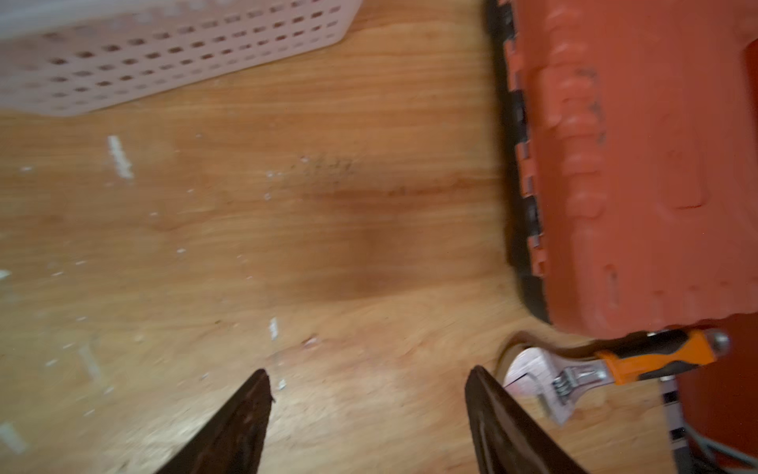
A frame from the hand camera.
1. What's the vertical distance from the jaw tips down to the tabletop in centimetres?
about 8.8 cm
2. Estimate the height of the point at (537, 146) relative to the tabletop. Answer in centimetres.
about 4.3 cm
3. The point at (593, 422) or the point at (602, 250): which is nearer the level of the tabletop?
the point at (593, 422)
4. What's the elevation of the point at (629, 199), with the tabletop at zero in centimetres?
about 5.4 cm
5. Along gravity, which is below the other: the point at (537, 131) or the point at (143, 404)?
the point at (143, 404)
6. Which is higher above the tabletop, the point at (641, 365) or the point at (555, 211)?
the point at (555, 211)
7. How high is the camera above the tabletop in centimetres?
about 18.5 cm
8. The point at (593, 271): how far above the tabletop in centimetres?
about 5.6 cm
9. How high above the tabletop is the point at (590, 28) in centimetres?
about 5.4 cm
